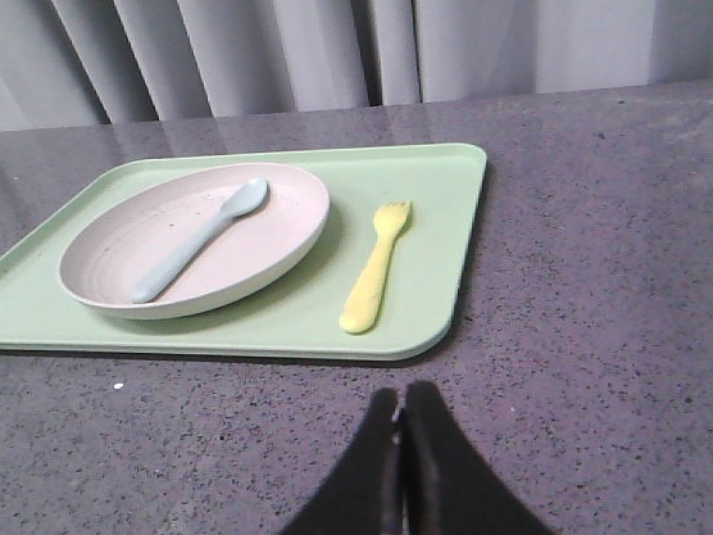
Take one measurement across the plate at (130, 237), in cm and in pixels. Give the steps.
Real span ~ 18.9 cm
Opposite edges: (63, 287), (329, 199)
Span in the image = sqrt((329 - 63)**2 + (287 - 199)**2) = 280 px
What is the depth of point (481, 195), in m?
0.497
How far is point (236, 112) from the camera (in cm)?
75.5
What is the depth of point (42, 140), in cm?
75.6
